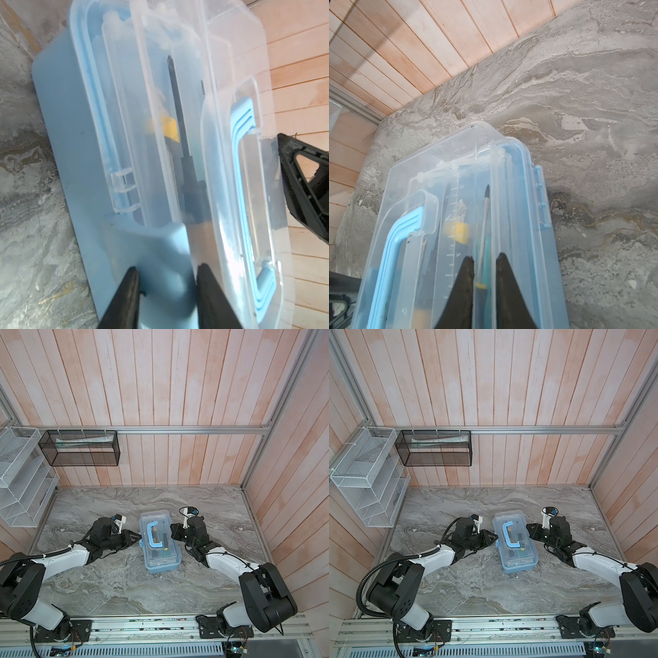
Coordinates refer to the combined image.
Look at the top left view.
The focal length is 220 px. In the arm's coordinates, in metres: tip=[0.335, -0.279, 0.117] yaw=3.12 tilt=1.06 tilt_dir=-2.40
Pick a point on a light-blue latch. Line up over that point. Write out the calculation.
Light-blue latch: pixel (158, 255)
Going straight down, the gripper lands at: (49, 247)
Error right in the image ≈ -0.012 m (as if seen from straight overhead; perspective puts the point's pixel right of the landing spot)
Error up in the image ≈ 0.012 m (as if seen from straight overhead; perspective puts the point's pixel below the landing spot)
Image right, in the arm's axes = (cos(yaw), sin(yaw)) = (cos(3.12), sin(3.12)) = (-1.000, 0.022)
Image up, in the arm's axes = (-sin(yaw), cos(yaw)) = (-0.022, -1.000)
Move = error right * image right + error up * image up = -0.012 * (-1.000, 0.022) + 0.012 * (-0.022, -1.000) = (0.012, -0.012) m
Target = tip + move = (0.335, -0.279) + (0.012, -0.012) = (0.347, -0.291) m
Length of the move = sqrt(0.012^2 + (-0.012)^2) = 0.017 m
Lined up before the move (within 0.02 m)? 0.017 < 0.02, so yes
